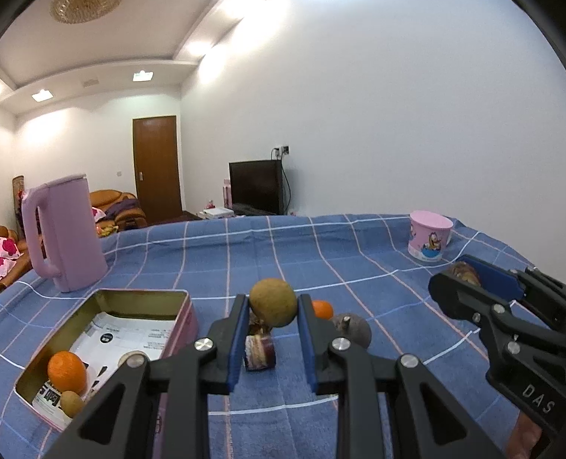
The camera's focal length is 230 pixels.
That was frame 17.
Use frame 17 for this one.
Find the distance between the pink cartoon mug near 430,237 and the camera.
385 millimeters
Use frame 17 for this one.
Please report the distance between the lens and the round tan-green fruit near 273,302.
107 millimeters
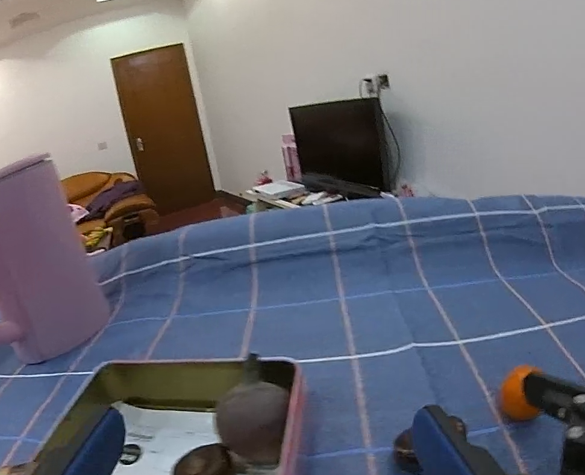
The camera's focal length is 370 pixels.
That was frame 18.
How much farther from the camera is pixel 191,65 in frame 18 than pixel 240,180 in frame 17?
1937 millimeters
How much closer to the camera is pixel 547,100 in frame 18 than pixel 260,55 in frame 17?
771 millimeters
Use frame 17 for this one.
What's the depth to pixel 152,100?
3318 millimeters
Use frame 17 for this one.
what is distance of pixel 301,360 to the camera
195 millimeters
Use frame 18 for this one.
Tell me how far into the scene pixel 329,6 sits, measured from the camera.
1714 millimeters
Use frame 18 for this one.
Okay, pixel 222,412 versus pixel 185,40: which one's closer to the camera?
pixel 222,412
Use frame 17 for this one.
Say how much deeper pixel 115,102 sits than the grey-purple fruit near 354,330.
2650 millimeters
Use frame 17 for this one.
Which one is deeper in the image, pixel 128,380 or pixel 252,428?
pixel 252,428
